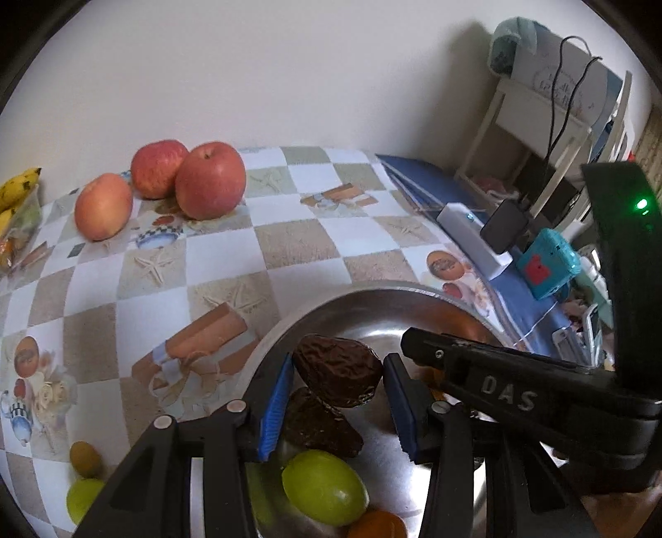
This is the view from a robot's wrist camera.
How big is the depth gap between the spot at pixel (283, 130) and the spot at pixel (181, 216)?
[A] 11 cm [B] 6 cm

[A]

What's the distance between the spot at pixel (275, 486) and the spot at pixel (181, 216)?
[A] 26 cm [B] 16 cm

[A]

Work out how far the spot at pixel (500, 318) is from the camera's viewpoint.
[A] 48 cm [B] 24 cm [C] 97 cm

[B]

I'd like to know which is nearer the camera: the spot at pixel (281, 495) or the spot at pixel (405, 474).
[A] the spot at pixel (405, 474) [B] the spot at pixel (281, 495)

[B]

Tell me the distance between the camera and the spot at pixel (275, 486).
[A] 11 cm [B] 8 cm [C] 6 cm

[A]

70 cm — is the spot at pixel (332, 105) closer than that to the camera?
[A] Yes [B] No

[A]

